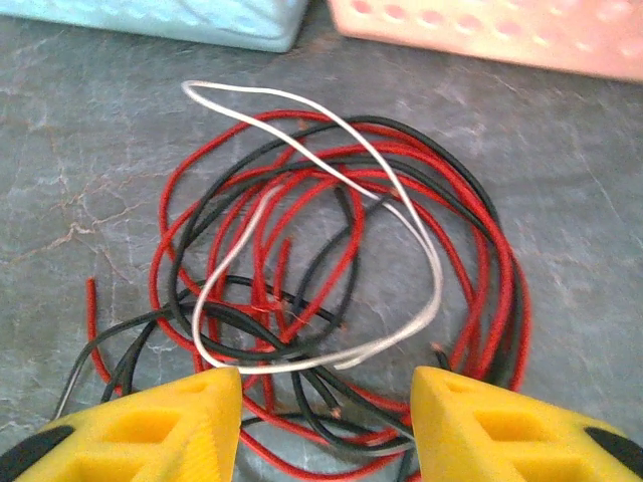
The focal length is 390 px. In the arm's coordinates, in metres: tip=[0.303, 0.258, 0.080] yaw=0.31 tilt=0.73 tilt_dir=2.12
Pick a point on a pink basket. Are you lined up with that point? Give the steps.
Pink basket: pixel (593, 37)
Where the gripper would land if it went straight down: (358, 367)
Gap right in the picture ≈ 0.090 m
Gap up in the picture ≈ 0.116 m
Picture right, in the arm's axes = (cos(yaw), sin(yaw)) = (cos(0.31), sin(0.31)) = (0.952, 0.305)
Picture up, in the arm's axes = (-sin(yaw), cos(yaw)) = (-0.305, 0.952)
Move = gap right × picture right + gap up × picture up = 0.090 × (0.952, 0.305) + 0.116 × (-0.305, 0.952) = (0.050, 0.138) m
Goal = tip + move = (0.303, 0.258) + (0.050, 0.138) = (0.353, 0.396) m
Distance to move = √(0.050² + 0.138²) = 0.147 m
Lined up (within 0.02 m)? 0.147 ≥ 0.02, so no
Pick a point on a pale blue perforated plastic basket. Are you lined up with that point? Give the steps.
Pale blue perforated plastic basket: pixel (248, 24)
Where the gripper would land if it went straight down: (358, 367)
Gap right in the picture ≈ -0.042 m
Gap up in the picture ≈ 0.144 m
Picture right, in the arm's axes = (cos(yaw), sin(yaw)) = (cos(0.31), sin(0.31)) = (0.952, 0.305)
Picture up, in the arm's axes = (-sin(yaw), cos(yaw)) = (-0.305, 0.952)
Move = gap right × picture right + gap up × picture up = -0.042 × (0.952, 0.305) + 0.144 × (-0.305, 0.952) = (-0.084, 0.124) m
Goal = tip + move = (0.303, 0.258) + (-0.084, 0.124) = (0.219, 0.382) m
Distance to move = √((-0.084)² + 0.124²) = 0.150 m
Lined up (within 0.02 m)? 0.150 ≥ 0.02, so no
